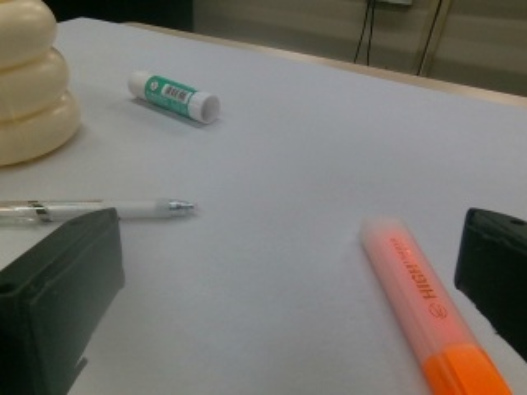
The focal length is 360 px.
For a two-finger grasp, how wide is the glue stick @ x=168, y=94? Best guess: 0.9 in.
